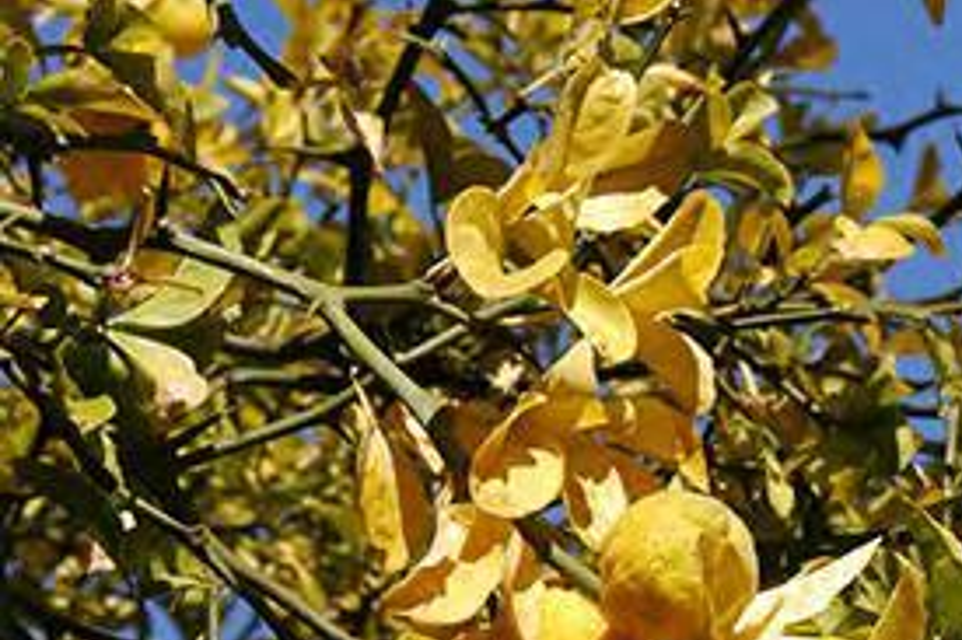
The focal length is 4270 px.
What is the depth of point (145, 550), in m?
1.009
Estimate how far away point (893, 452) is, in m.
1.122
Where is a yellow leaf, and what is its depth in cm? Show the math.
Pixel: (390, 498)
Edges: (369, 414), (404, 568)
Apparent size = sqrt((404 - 369)**2 + (568 - 414)**2) = 158 px
Real size ~ 3.2 cm
Depth = focal length * real size / apparent size = 4270 * 3.2 / 158 = 86.5 cm
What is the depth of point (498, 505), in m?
0.830
